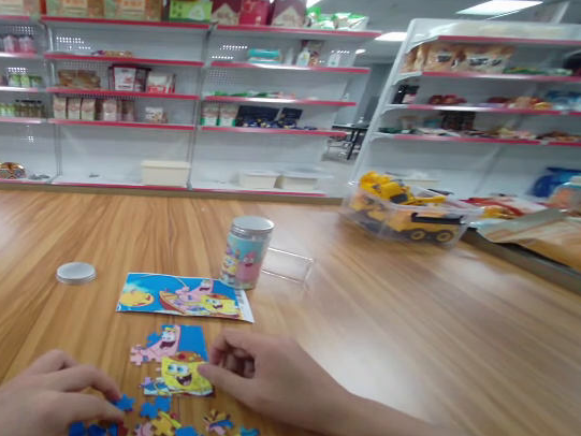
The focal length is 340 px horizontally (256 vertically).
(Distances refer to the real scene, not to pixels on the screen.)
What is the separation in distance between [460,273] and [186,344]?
19.79 inches

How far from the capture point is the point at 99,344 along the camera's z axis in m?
0.301

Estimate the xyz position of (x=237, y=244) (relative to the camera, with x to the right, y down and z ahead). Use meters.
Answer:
(-0.065, 0.044, 0.441)

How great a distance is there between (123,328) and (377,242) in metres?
0.567

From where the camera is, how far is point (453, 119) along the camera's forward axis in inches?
140.61

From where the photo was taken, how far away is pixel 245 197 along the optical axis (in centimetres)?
92.9

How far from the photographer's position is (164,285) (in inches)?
17.03

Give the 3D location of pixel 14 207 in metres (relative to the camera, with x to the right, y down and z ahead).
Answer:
(-0.576, -0.032, 0.577)

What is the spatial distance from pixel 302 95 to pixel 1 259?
281.0cm

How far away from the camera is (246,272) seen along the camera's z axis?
0.461 m

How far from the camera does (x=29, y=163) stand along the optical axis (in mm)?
2391

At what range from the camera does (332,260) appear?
64.6 cm

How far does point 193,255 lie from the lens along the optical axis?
0.543 meters

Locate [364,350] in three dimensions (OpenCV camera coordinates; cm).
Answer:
(7.0, 18.5, 41.3)

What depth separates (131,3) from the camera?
1952 mm

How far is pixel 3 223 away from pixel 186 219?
14.66 inches
